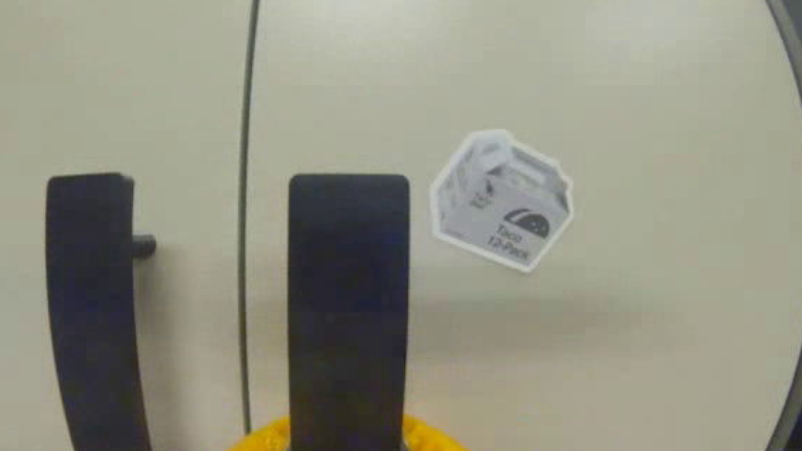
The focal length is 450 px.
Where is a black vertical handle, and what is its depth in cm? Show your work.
Pixel: (352, 209)
Endpoints: (289, 372), (404, 372)
Span in the image = 404 − 289 = 115 px
Actual span ≈ 2.7 cm
Distance = focal length × actual span / span in the image = 450 × 2.7 / 115 = 10.6 cm
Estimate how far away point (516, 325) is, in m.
0.128
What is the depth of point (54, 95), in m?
0.136
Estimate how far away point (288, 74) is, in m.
0.130
